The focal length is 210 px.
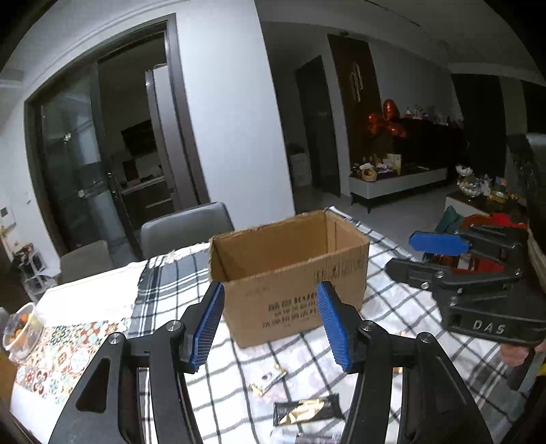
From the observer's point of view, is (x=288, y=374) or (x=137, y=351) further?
(x=288, y=374)

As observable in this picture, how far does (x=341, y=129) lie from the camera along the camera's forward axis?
2379 millimetres

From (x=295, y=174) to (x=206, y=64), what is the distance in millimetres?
2663

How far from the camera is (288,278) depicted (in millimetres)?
270

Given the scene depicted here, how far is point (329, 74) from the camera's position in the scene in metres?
2.075

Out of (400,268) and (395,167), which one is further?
(395,167)

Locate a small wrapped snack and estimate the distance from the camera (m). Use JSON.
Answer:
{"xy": [270, 377], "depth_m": 0.259}

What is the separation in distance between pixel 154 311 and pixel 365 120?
110.87 inches

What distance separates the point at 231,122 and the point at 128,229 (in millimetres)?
1143

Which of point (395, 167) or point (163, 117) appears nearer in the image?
point (163, 117)

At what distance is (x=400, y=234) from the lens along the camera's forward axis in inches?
71.34

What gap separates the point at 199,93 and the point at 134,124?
2.510 meters

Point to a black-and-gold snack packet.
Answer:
[307,412]

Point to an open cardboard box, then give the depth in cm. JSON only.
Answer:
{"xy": [290, 273], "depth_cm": 26.7}

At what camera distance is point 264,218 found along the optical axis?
1.603 meters

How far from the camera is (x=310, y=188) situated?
354.8 centimetres

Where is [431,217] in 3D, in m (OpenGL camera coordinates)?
(1.923, 0.182, -1.966)

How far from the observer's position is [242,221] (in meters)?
1.562

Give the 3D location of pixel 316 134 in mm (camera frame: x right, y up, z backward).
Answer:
(720, 1545, -3011)

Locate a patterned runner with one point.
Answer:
(61, 352)

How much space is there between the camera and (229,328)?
292 mm
